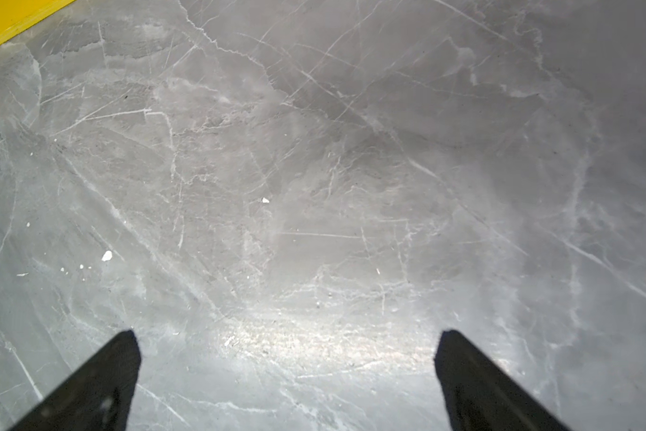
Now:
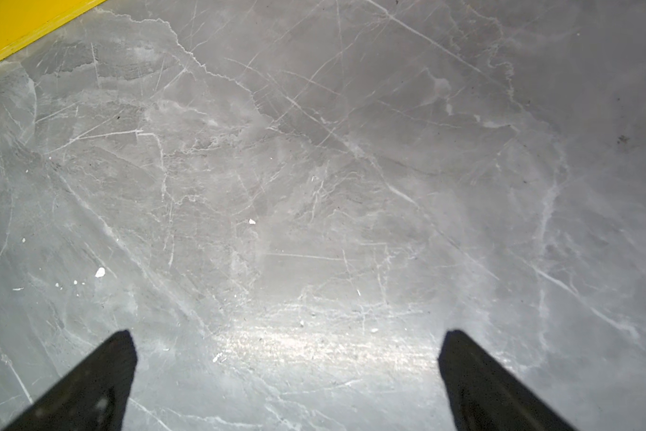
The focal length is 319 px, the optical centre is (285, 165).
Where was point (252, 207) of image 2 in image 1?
[266, 186]
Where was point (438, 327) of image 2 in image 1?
[462, 305]
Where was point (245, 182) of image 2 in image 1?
[258, 160]
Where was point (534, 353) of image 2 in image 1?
[565, 331]
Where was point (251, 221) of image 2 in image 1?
[264, 199]
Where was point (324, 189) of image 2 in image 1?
[341, 165]
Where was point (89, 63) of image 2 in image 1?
[96, 42]
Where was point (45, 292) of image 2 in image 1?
[50, 277]
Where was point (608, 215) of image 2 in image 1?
[644, 185]
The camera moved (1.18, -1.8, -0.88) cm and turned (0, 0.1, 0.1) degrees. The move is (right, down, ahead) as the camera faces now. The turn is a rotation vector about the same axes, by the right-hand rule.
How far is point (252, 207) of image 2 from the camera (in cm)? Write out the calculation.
Match in image 1: (266, 186)
Lens distortion: small
Corrected for the turn = (266, 186) rotated by (0, -0.1, -0.1) degrees = (265, 186)
Shift in y = 186 - 207 = -21 px
Pixels from centre = 186 - 165 = 21 px
Depth = (focal length * move down - pixels from centre * move ahead) / shift = (319 * (-1.8) - 21 * (-0.88)) / (-21) = (-574.2 - (-18.48)) / (-21) = -555.72 / (-21) = 26.5 cm
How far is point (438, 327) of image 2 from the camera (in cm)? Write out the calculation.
Match in image 1: (462, 305)
Lens distortion: small, but non-square pixels can throw off triangulation
Depth: about 21.9 cm
